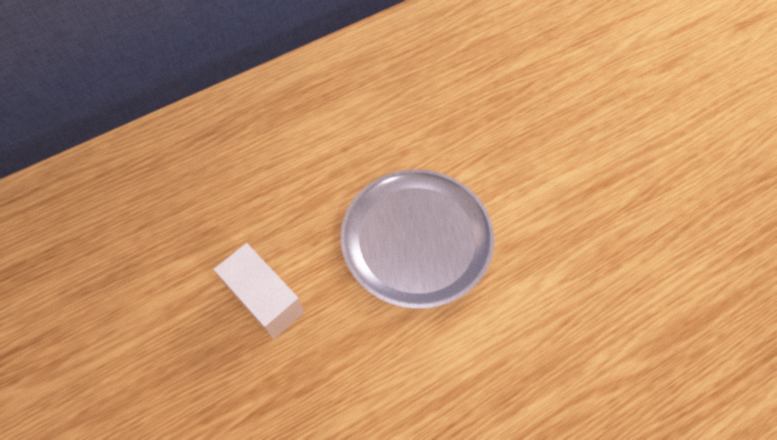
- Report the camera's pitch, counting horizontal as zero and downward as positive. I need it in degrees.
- 63 degrees
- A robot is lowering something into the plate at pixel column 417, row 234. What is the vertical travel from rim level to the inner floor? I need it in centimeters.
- 1 cm
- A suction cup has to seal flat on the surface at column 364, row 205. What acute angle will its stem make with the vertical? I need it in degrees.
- 28 degrees
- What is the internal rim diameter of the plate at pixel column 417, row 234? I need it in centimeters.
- 19 cm
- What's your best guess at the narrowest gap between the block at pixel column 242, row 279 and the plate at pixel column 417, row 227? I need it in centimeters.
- 7 cm
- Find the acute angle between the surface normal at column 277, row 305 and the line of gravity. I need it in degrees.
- 0 degrees
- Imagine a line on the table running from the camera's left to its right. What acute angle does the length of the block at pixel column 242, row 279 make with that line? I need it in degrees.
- 46 degrees
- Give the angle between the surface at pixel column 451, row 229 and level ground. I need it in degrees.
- 0 degrees
